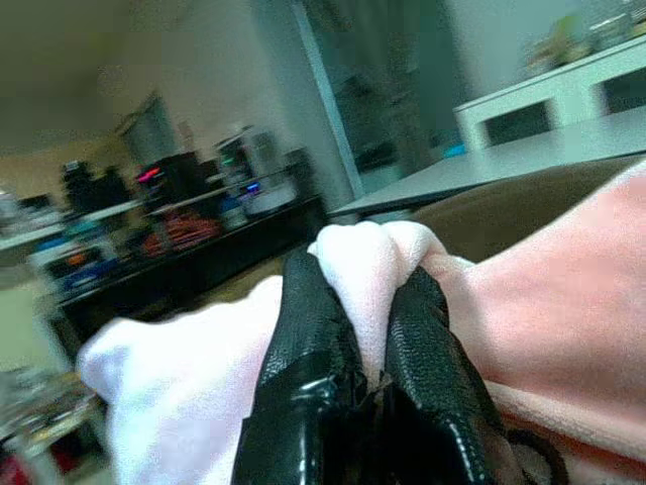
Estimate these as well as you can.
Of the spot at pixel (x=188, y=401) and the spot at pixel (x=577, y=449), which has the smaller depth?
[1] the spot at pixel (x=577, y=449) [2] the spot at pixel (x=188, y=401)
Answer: 1
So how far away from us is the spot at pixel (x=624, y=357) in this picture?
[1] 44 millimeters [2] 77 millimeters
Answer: 2
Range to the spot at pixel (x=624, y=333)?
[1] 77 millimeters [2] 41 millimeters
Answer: 1
